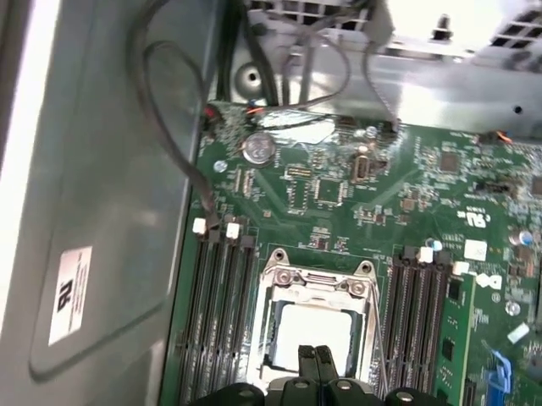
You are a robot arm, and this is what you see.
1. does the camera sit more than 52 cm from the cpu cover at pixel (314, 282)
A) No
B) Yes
A)
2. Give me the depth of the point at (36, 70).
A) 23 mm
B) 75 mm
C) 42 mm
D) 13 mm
B)
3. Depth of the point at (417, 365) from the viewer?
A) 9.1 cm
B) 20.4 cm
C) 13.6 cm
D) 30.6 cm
B)
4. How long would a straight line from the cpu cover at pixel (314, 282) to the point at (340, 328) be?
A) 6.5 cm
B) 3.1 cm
B)
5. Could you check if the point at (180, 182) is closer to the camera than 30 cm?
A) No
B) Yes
B)
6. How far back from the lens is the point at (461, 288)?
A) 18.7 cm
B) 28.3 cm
A)
